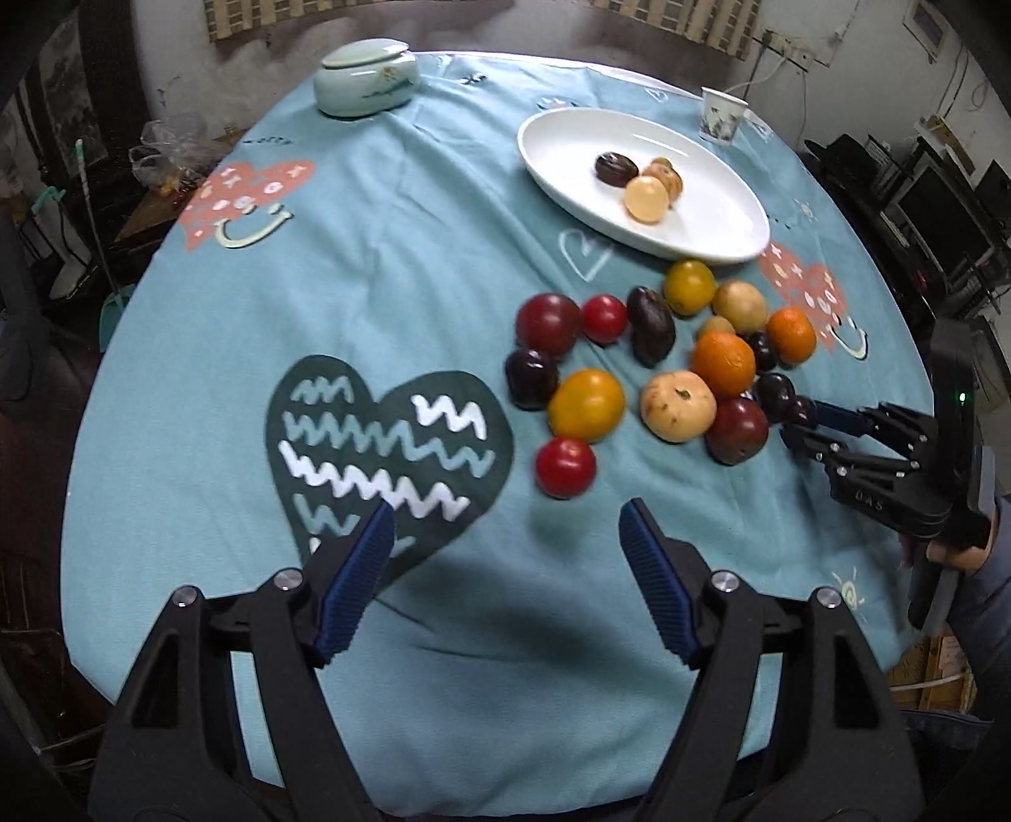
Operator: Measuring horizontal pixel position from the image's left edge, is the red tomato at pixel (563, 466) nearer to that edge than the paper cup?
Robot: yes
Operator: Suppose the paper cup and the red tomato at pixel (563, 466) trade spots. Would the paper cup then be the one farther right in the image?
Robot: no
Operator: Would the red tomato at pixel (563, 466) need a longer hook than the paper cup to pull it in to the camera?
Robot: no
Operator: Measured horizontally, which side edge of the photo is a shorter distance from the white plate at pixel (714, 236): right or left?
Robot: right
